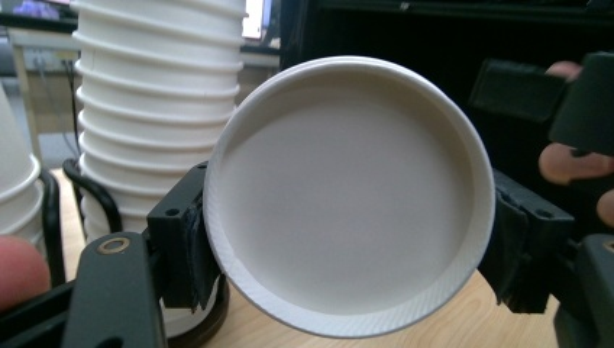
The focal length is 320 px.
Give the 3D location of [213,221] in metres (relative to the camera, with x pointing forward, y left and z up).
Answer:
(0.078, 0.023, -0.012)

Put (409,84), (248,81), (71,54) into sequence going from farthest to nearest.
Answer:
(248,81)
(71,54)
(409,84)

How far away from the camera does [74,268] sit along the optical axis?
0.906 ft

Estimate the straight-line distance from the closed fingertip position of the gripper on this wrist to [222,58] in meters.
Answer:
0.103

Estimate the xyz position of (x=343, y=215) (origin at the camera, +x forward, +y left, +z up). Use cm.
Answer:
(8.2, -1.0, -1.1)

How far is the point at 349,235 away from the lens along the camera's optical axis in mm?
83

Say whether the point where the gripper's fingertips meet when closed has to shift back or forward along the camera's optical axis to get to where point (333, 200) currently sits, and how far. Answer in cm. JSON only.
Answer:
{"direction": "back", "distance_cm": 3.2}

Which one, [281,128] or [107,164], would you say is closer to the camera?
[281,128]

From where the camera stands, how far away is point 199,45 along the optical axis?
15.3 cm

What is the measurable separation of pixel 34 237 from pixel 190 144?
0.266ft

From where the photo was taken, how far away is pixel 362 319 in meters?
0.080

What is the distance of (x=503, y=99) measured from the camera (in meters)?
0.166

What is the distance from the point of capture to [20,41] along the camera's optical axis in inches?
45.75

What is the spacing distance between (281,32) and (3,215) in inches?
64.48

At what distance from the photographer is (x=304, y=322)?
0.255 feet

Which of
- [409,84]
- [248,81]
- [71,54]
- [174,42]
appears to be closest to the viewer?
[409,84]

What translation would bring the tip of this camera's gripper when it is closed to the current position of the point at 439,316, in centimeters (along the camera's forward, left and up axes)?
(17.7, -11.4, -12.5)

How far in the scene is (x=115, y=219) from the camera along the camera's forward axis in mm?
168

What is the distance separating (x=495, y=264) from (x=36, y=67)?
164.7 cm

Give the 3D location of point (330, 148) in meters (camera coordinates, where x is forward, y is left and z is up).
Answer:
(0.080, -0.006, 0.006)

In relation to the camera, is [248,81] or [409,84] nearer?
[409,84]

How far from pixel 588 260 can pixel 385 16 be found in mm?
1429

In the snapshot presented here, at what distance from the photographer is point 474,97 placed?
0.173 metres

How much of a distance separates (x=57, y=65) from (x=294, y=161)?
63.07 inches

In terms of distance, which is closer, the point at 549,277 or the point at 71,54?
the point at 549,277

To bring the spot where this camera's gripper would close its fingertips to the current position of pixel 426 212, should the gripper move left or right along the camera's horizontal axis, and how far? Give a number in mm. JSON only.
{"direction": "right", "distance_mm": 21}

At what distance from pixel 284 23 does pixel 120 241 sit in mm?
1698
